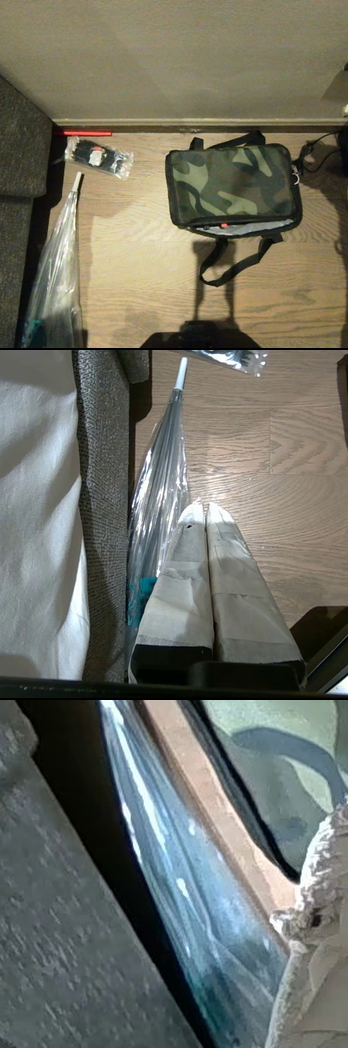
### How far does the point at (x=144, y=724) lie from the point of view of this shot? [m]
0.82 m

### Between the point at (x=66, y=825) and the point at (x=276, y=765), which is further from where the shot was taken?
the point at (x=66, y=825)

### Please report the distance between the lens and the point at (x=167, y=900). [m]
0.90 m

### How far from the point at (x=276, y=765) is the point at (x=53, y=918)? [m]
0.44 m

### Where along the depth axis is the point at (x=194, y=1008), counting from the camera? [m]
1.00 m

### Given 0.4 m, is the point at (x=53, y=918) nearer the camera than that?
no

